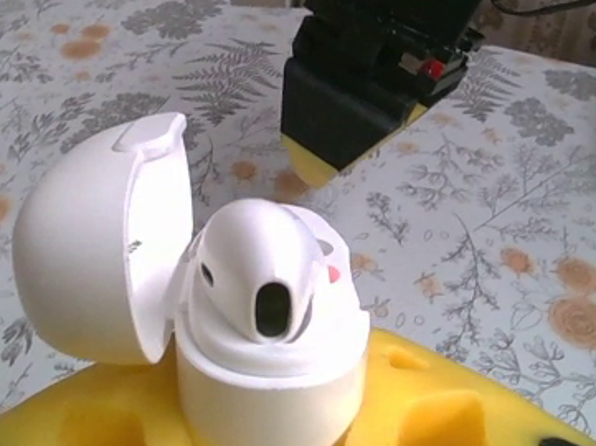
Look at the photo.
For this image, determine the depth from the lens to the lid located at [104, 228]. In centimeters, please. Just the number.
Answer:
5.9
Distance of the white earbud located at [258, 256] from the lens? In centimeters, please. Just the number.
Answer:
6.1
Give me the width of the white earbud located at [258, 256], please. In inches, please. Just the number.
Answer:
0.5
